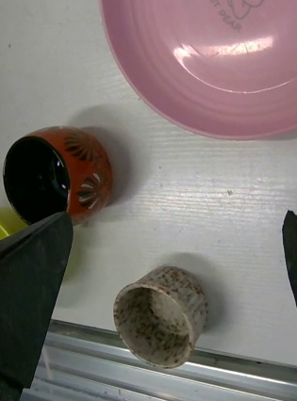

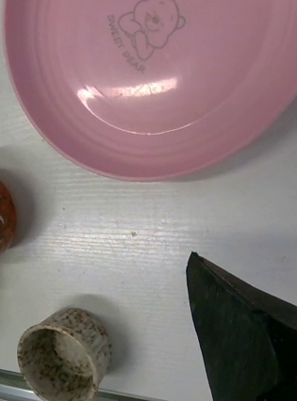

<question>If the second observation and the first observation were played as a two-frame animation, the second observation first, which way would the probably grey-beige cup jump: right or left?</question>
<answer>Right.</answer>
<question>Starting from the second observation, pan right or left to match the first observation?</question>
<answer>Left.</answer>
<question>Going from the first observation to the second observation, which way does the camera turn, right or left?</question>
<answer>Right.</answer>
